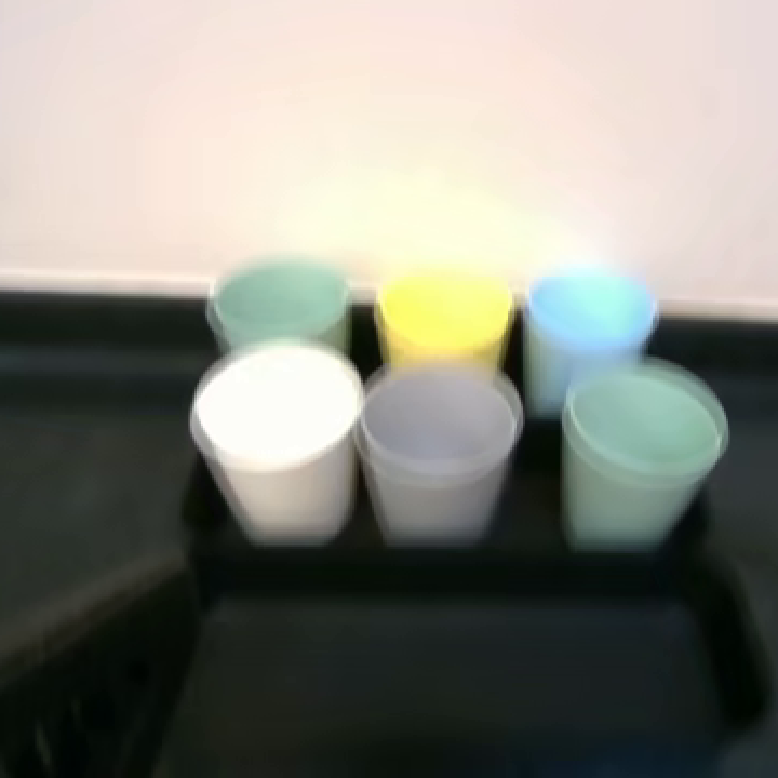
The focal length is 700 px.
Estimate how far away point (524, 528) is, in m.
0.404
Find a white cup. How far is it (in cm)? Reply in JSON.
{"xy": [279, 396], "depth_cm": 36.1}
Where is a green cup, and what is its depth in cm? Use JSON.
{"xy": [645, 420], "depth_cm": 38.8}
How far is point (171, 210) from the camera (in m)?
0.449
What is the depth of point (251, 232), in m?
0.461
